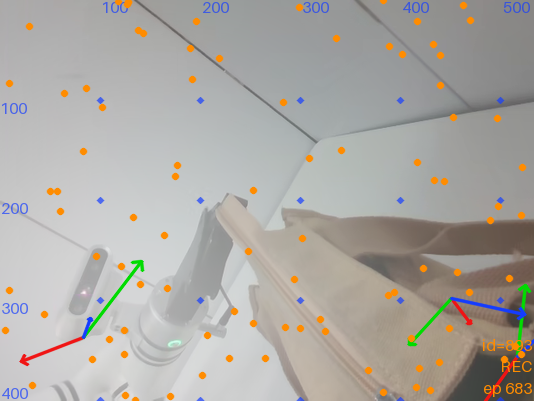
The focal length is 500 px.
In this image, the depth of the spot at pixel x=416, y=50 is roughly 613 mm.
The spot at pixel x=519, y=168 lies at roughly 522 mm from the camera.
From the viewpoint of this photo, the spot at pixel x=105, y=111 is 853 mm away.
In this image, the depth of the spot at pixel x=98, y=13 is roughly 843 mm.
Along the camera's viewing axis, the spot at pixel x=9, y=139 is 799 mm out.
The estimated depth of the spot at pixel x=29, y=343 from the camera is 824 mm.
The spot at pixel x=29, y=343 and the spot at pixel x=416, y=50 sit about 731 mm from each other.
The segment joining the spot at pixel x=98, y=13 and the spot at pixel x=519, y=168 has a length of 686 mm.
